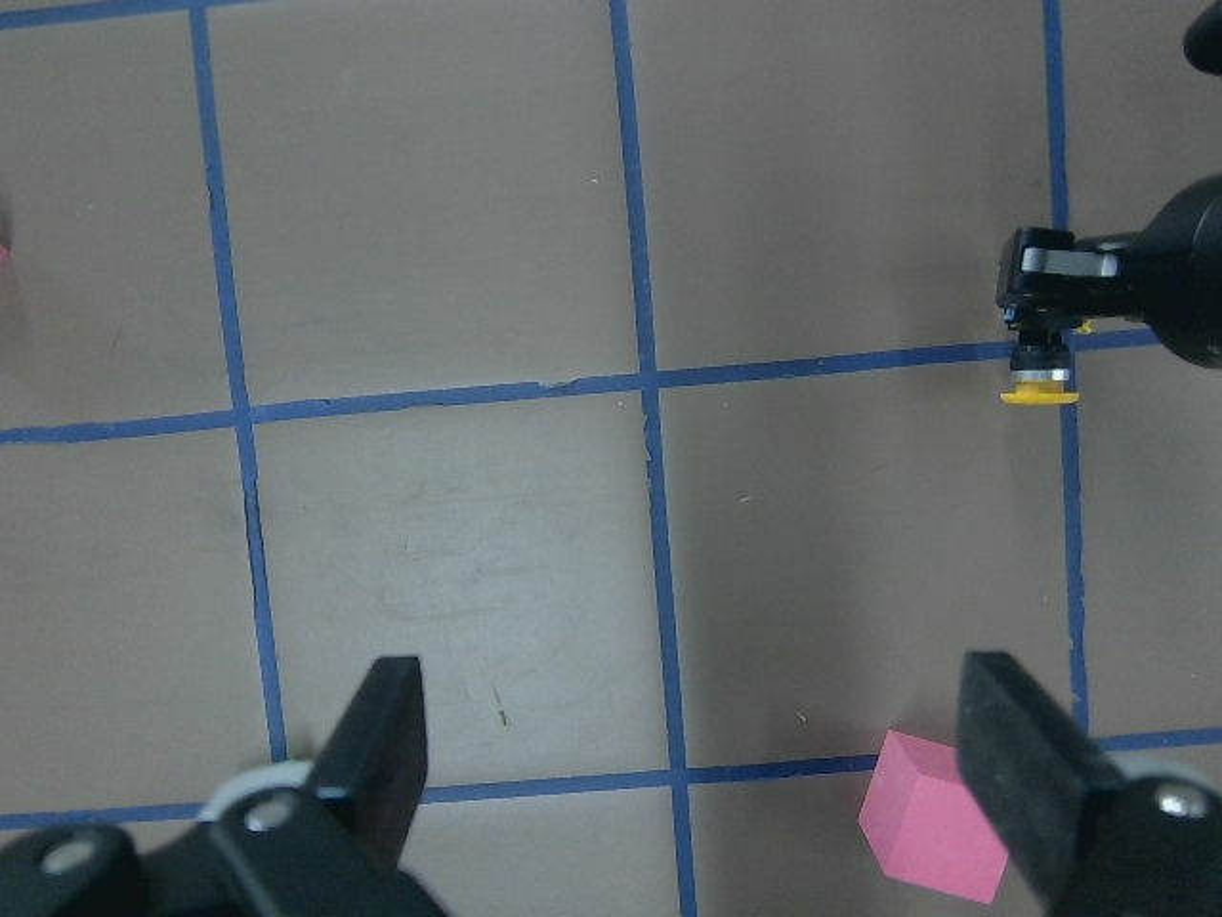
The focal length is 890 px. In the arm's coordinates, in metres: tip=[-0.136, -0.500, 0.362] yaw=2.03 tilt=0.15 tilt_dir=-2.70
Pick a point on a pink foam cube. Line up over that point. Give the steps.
Pink foam cube: pixel (930, 839)
Spot straight below the gripper: (660, 487)
Error right in the image ≈ 0.139 m
Error up in the image ≈ -0.185 m
Image right, in the arm's axes = (cos(yaw), sin(yaw)) = (cos(2.03), sin(2.03)) = (-0.443, 0.896)
Image up, in the arm's axes = (-sin(yaw), cos(yaw)) = (-0.896, -0.443)
Move = error right × image right + error up × image up = 0.139 × (-0.443, 0.896) + (-0.185) × (-0.896, -0.443) = (0.104, 0.206) m
Target = tip + move = (-0.136, -0.500) + (0.104, 0.206) = (-0.032, -0.294) m
Length of the move = √(0.104² + 0.206²) = 0.231 m
Lined up before the move (within 0.02 m)? 0.231 ≥ 0.02, so no
